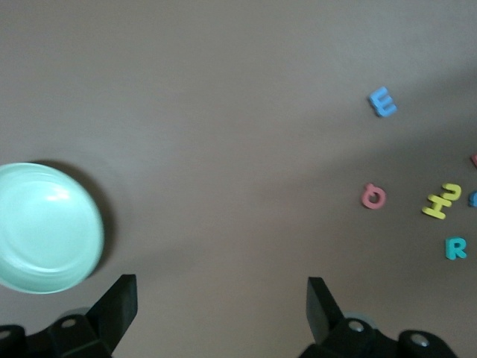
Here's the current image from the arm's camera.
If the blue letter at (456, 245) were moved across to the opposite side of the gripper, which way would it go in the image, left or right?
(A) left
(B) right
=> A
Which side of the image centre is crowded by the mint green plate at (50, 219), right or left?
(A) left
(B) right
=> A
